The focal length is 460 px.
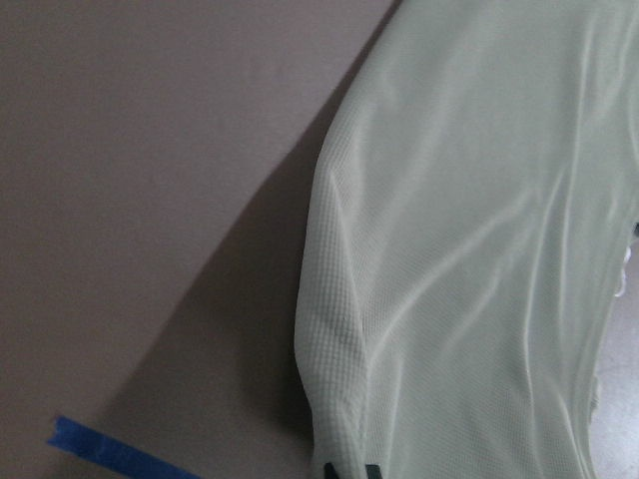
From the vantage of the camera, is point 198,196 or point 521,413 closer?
point 198,196

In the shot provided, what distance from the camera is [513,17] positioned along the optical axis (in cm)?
32.3

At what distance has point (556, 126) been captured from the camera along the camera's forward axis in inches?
14.20

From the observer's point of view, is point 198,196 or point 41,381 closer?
point 41,381

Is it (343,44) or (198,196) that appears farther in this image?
(343,44)

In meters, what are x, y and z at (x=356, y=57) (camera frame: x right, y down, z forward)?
(0.019, -0.096, 0.242)

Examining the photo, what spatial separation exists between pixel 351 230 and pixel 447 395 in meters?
0.128

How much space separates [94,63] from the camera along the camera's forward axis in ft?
0.553

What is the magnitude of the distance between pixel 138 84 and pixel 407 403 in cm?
21.3

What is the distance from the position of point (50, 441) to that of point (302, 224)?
0.430 ft

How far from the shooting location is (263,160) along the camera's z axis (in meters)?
0.210

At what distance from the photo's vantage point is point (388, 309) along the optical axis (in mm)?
256

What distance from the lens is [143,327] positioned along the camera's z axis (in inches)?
7.06

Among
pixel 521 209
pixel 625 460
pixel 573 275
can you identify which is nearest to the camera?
pixel 521 209

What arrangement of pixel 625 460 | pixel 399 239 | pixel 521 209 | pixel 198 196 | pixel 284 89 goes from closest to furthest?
pixel 198 196 → pixel 284 89 → pixel 399 239 → pixel 521 209 → pixel 625 460

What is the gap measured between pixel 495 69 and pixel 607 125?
0.166 m

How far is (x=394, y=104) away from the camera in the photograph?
258 mm

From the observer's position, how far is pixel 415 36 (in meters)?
0.267

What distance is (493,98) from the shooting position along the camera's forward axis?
0.313 meters

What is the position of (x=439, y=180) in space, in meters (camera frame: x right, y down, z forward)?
(0.072, -0.037, 0.281)

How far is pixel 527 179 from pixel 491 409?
0.540 ft

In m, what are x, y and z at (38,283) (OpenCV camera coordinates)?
(-0.097, 0.014, 0.159)

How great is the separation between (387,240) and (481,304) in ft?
0.315
